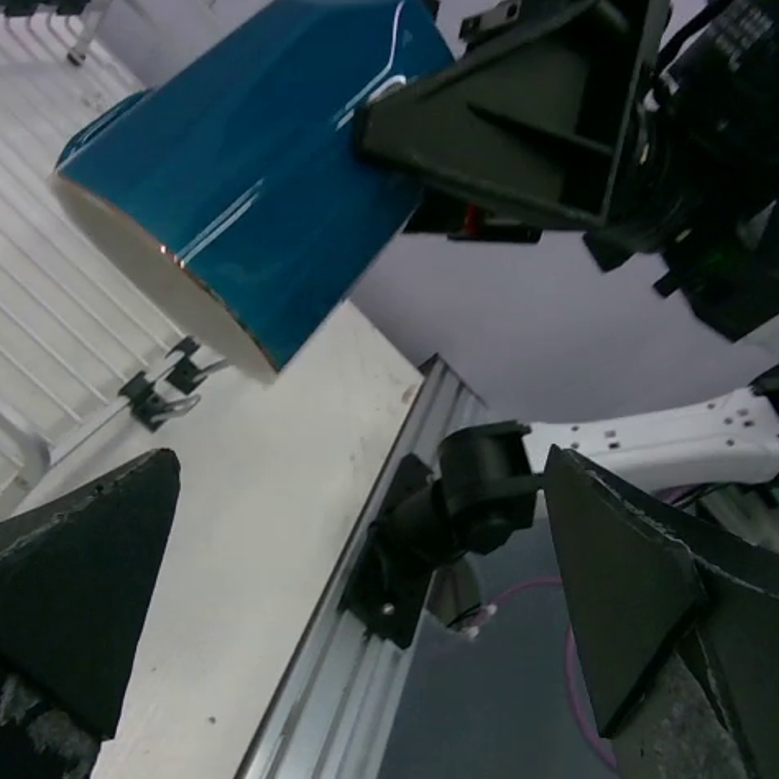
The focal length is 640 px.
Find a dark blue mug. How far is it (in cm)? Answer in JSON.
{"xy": [221, 186], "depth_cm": 14.7}
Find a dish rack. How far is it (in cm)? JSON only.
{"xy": [2, 336], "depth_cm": 42.0}
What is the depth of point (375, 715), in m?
0.460
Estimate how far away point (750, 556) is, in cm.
8.8
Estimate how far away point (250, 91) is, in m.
0.152
